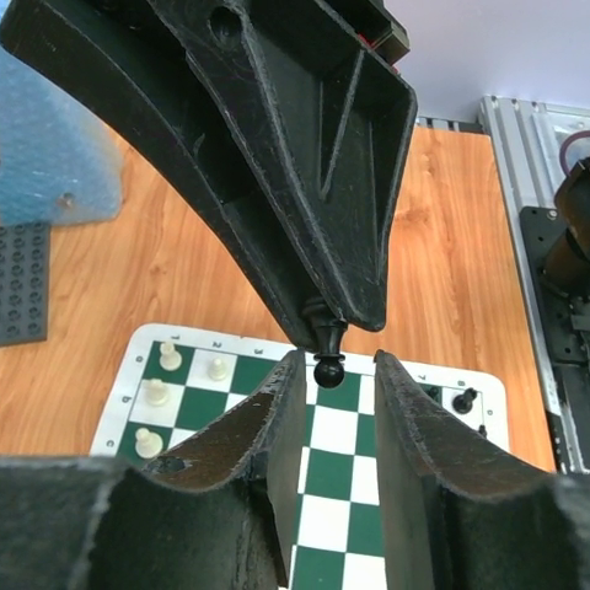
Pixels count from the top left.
**What's the forward offset of the board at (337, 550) from the fingertips along the tool axis?**
0.023 m

